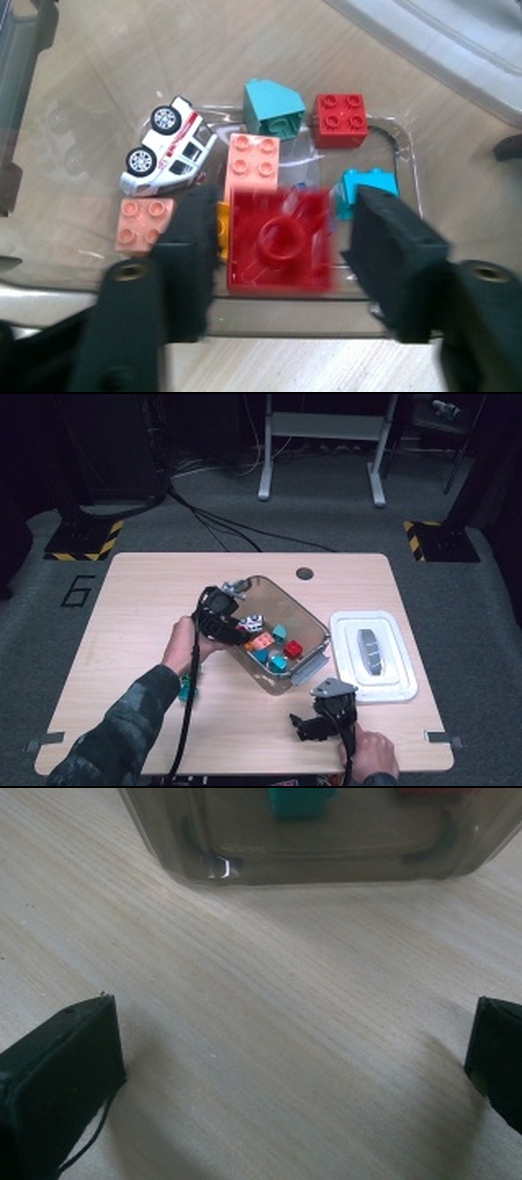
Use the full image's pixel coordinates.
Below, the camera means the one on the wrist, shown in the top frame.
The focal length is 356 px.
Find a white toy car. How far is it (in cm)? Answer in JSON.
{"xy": [166, 150], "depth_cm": 20.1}
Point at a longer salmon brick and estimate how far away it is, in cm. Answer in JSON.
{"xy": [253, 163], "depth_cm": 21.9}
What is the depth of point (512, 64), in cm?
27.8
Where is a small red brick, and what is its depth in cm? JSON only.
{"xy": [340, 119], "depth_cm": 23.1}
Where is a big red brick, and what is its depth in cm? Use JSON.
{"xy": [281, 238], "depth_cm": 9.7}
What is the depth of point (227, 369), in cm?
20.8
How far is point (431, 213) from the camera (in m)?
0.245
